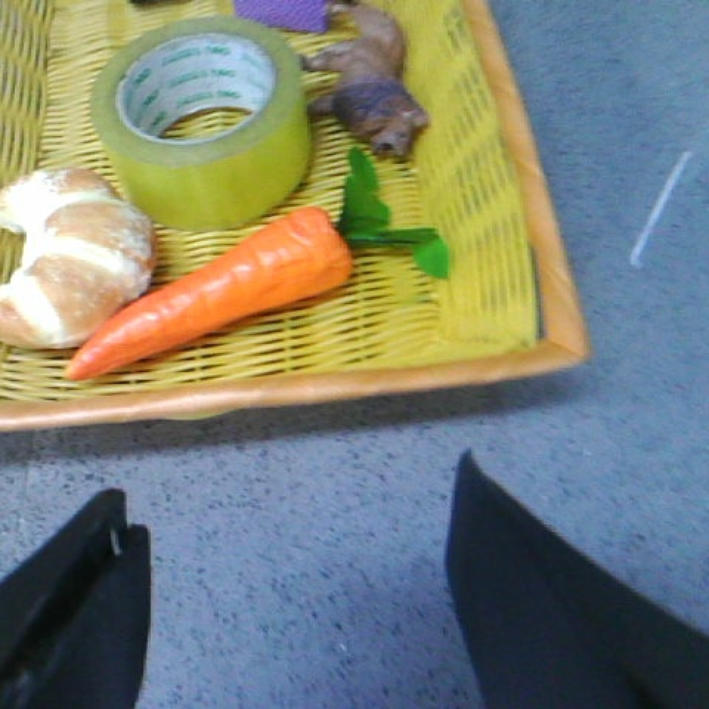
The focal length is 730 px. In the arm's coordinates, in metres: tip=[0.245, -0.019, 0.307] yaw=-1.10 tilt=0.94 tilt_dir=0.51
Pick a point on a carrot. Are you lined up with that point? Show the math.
Carrot: pixel (294, 257)
Spot straight below the gripper: (327, 704)
Error right in the image ≈ -0.005 m
Error up in the image ≈ 0.176 m
Image right, in the arm's axes = (cos(yaw), sin(yaw)) = (cos(-1.10), sin(-1.10)) = (0.454, -0.891)
Image up, in the arm's axes = (-sin(yaw), cos(yaw)) = (0.891, 0.454)
Move = error right × image right + error up × image up = -0.005 × (0.454, -0.891) + 0.176 × (0.891, 0.454) = (0.155, 0.084) m
Goal = tip + move = (0.245, -0.019) + (0.155, 0.084) = (0.400, 0.065) m
Length of the move = √(0.155² + 0.084²) = 0.176 m
Lined up (within 0.02 m)? 0.176 ≥ 0.02, so no
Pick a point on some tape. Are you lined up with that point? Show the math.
Tape: pixel (189, 67)
Spot straight below the gripper: (327, 704)
Error right in the image ≈ -0.061 m
Error up in the image ≈ 0.315 m
Image right, in the arm's axes = (cos(yaw), sin(yaw)) = (cos(-1.10), sin(-1.10)) = (0.454, -0.891)
Image up, in the arm's axes = (-sin(yaw), cos(yaw)) = (0.891, 0.454)
Move = error right × image right + error up × image up = -0.061 × (0.454, -0.891) + 0.315 × (0.891, 0.454) = (0.253, 0.197) m
Goal = tip + move = (0.245, -0.019) + (0.253, 0.197) = (0.498, 0.178) m
Length of the move = √(0.253² + 0.197²) = 0.321 m
Lined up (within 0.02 m)? 0.321 ≥ 0.02, so no
